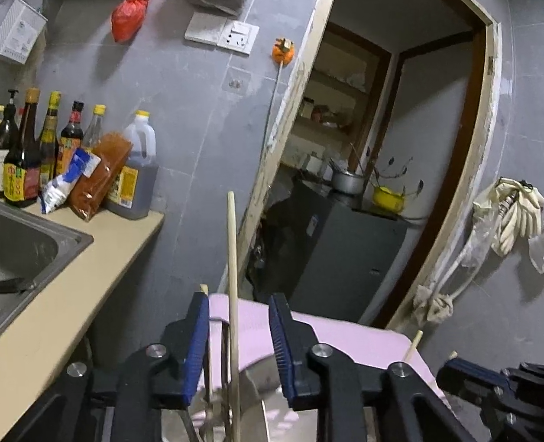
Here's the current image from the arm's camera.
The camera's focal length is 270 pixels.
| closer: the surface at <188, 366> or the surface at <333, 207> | the surface at <188, 366> |
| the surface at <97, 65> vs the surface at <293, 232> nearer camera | the surface at <97, 65> |
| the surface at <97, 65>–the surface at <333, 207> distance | 101 cm |
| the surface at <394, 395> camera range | 6 cm |
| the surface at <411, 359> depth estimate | 45 cm |
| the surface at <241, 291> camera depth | 182 cm |
